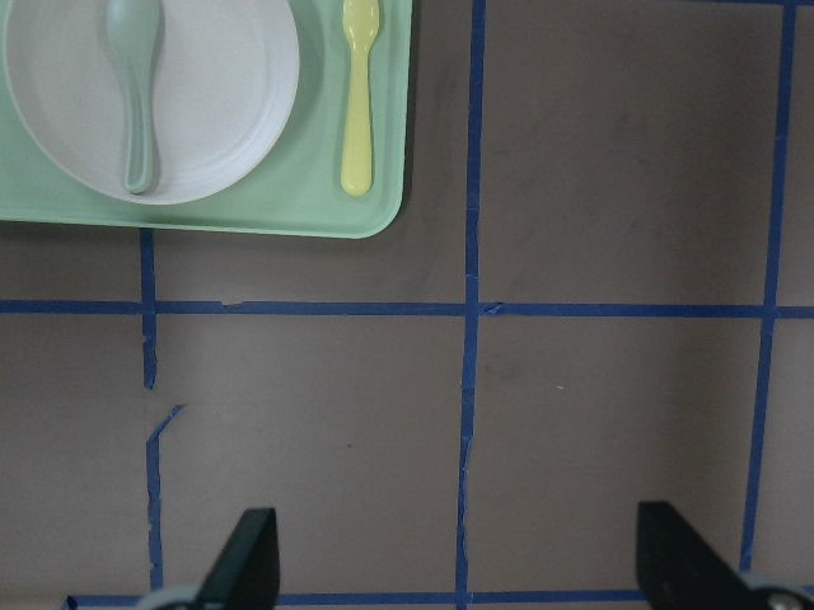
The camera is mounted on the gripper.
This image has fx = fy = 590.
Would the gripper have to move left or right to meet the plate at column 242, row 90?
left

How far is the plate at column 242, row 90 from me, looking through this camera? No need to be exact.
43 cm

